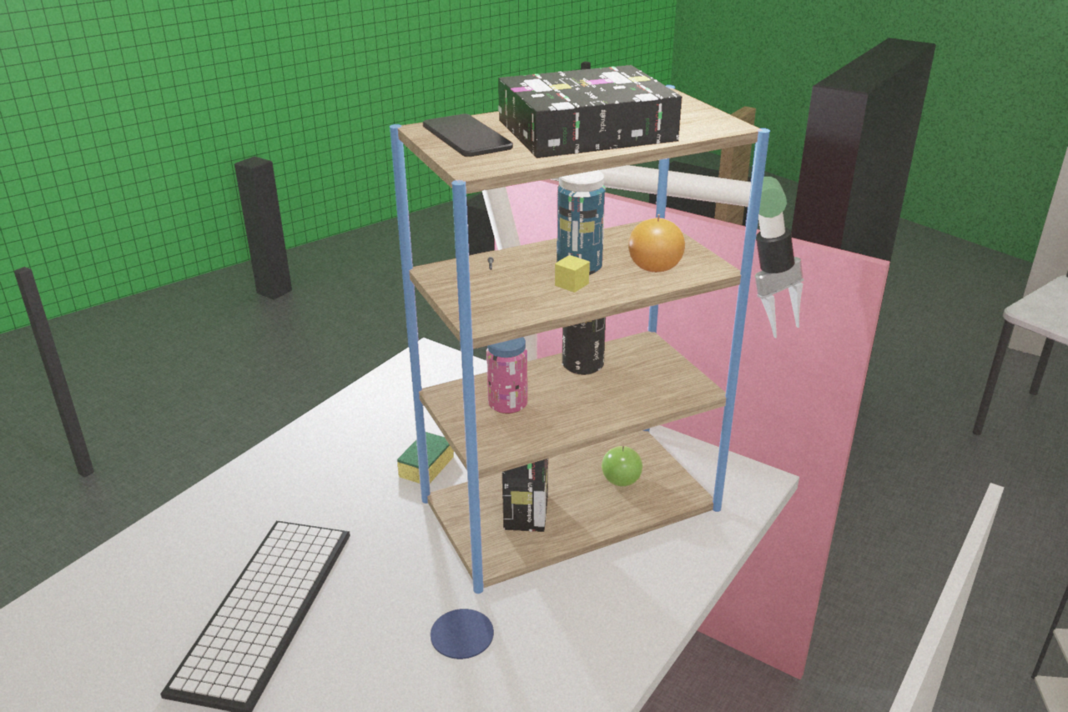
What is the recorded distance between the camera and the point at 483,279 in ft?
4.513

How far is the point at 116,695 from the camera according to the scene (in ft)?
4.243

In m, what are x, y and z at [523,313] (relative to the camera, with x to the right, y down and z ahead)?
(-0.014, -0.057, 1.287)

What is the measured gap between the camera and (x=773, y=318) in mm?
1780

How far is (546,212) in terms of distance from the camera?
2132 mm

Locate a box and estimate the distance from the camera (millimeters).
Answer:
(588, 110), 1174 millimeters

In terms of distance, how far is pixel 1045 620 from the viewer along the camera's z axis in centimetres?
246.9

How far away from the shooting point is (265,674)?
1306mm

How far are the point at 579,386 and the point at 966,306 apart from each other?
9.736 ft

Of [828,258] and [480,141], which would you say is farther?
[828,258]

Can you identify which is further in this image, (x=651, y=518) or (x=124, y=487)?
(x=124, y=487)

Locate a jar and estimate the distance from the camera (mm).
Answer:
(507,375), 1417 mm

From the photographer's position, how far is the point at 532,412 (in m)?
1.464

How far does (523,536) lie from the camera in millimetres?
1539

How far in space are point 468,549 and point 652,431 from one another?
47.4 centimetres

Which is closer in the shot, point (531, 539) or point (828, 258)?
point (531, 539)

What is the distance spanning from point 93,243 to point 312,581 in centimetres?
292.6

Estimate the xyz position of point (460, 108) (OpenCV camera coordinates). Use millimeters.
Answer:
(-368, -1234, 4740)

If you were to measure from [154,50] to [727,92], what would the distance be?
9.958 feet
